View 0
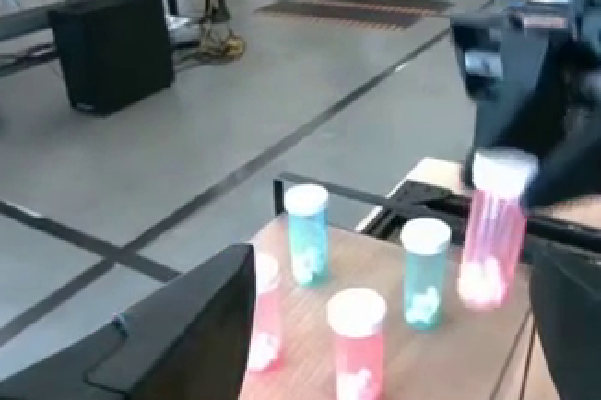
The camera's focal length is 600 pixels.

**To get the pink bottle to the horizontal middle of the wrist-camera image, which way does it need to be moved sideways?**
left

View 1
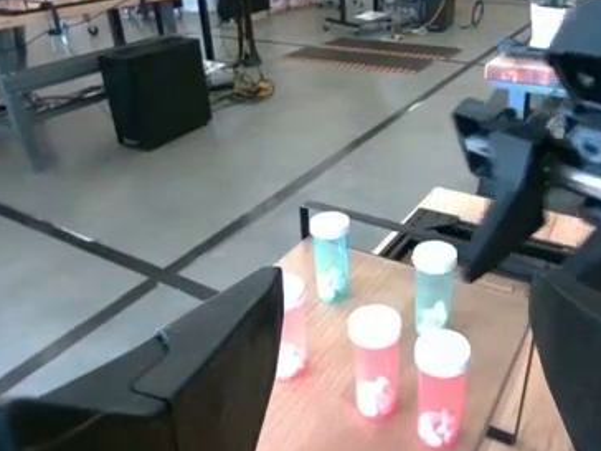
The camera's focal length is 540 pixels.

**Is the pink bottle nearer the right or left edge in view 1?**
right

